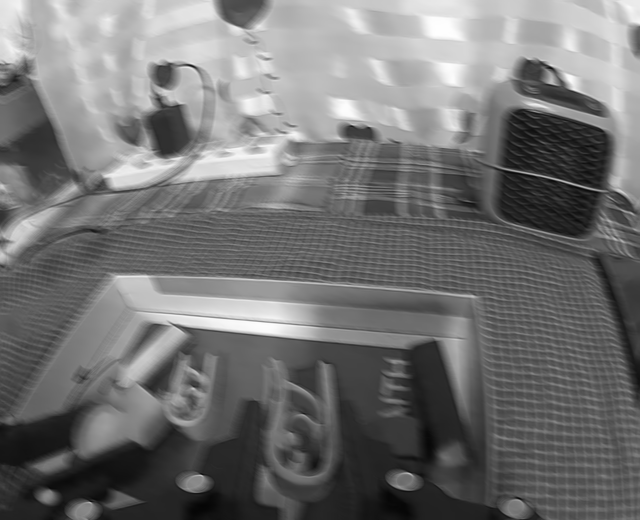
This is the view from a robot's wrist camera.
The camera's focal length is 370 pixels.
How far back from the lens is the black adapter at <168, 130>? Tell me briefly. Roughly 42.0 centimetres.
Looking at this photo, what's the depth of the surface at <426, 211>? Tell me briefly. Roughly 31.7 centimetres.
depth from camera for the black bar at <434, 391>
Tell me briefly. Approximately 15.0 centimetres.
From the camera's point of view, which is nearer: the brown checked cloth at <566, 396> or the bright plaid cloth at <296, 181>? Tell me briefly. The brown checked cloth is nearer.
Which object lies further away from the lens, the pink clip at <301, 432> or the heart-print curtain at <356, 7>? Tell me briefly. The heart-print curtain is the more distant one.
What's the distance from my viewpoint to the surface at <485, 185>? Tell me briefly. Roughly 27.9 centimetres from the viewpoint.
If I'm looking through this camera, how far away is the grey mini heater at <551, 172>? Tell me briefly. The grey mini heater at <551, 172> sits about 24.0 centimetres away.
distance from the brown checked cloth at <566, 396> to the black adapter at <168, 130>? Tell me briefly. That's roughly 48.2 centimetres.
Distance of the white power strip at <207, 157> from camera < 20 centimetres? No
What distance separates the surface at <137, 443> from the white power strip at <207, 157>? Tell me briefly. Close to 36.5 centimetres.
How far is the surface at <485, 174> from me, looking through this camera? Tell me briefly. Roughly 27.4 centimetres.
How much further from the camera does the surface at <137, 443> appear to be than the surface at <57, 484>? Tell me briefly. 3.5 centimetres, approximately.
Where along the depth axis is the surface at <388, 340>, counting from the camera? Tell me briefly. That's 20.7 centimetres.
